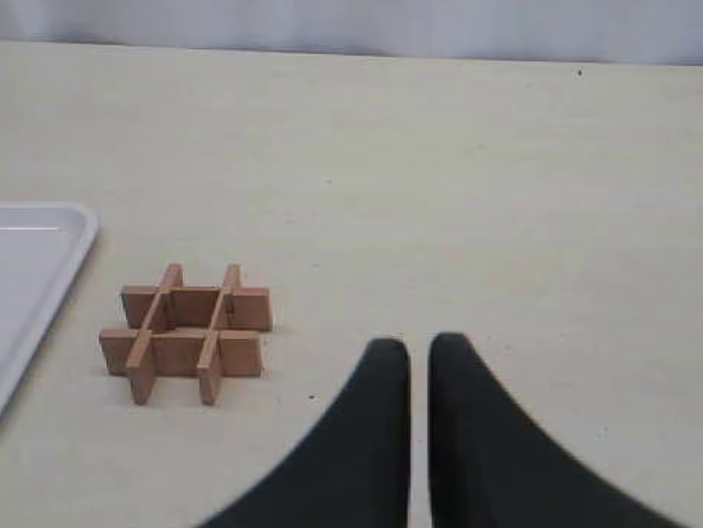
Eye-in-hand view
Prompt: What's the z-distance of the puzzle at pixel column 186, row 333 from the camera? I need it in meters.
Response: Close to 0.365m.

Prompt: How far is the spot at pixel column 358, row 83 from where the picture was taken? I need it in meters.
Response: 0.626m or so.

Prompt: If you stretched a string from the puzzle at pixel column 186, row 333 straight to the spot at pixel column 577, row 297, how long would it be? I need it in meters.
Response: They're about 0.212m apart.

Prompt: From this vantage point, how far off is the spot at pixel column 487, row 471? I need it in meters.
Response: I'd estimate 0.076m.

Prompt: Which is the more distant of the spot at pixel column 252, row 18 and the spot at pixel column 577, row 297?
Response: The spot at pixel column 252, row 18.

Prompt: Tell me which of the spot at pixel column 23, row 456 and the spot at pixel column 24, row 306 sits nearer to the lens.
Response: The spot at pixel column 23, row 456, it seems.

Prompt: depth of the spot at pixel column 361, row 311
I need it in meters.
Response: Around 0.406m.

